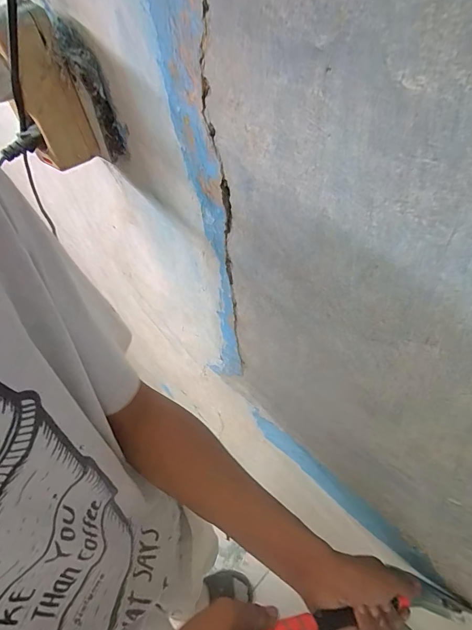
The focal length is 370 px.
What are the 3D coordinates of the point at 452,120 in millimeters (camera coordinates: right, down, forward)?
(84, -75, 147)

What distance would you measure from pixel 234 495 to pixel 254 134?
0.339m

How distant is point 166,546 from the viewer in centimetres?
40.9

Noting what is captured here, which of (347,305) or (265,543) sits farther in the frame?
(265,543)

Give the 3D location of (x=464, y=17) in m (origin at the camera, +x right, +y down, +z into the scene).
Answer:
(0.076, -0.099, 0.127)

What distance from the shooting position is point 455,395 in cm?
23.2

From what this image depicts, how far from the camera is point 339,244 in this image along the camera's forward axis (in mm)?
229

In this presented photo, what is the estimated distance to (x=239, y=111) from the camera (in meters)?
0.224

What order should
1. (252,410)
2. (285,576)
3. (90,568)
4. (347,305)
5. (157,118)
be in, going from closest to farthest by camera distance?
(347,305)
(157,118)
(90,568)
(285,576)
(252,410)

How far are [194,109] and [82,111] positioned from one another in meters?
0.134

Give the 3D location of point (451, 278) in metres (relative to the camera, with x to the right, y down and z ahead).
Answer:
(0.109, -0.018, 0.187)

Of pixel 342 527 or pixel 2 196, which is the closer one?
pixel 2 196

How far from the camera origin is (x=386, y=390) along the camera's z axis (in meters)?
0.282

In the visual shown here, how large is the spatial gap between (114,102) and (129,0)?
88 millimetres

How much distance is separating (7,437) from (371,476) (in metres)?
0.344

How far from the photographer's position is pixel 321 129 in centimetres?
19.1

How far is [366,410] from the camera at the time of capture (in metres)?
0.321

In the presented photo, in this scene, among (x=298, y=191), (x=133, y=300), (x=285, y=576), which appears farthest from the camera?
(x=133, y=300)

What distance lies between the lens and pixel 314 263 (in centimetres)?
25.7

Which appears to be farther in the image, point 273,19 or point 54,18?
point 54,18

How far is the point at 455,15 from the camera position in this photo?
12.9 cm

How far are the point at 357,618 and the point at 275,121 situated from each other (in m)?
0.440

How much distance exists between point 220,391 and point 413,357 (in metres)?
0.400
